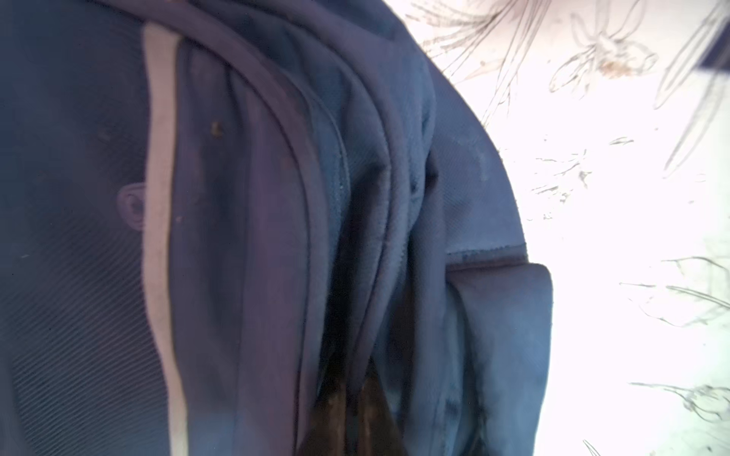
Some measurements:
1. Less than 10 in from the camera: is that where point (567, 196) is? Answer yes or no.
yes
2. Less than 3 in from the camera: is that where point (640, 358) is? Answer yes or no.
no
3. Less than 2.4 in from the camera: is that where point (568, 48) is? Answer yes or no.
no
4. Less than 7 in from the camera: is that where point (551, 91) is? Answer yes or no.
yes
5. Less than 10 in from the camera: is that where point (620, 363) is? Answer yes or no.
yes
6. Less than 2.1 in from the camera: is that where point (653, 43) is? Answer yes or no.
no
